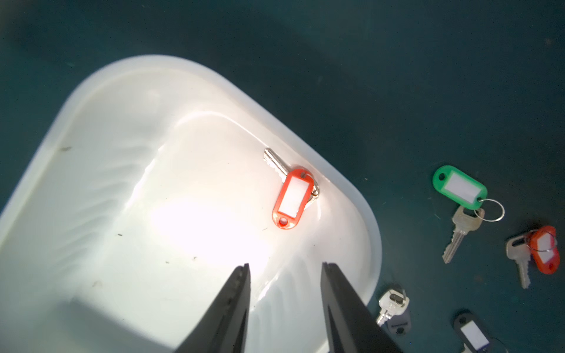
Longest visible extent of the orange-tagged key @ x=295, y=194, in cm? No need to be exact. 5
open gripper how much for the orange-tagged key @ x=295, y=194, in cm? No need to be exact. 2
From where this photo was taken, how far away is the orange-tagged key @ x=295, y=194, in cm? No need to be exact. 15
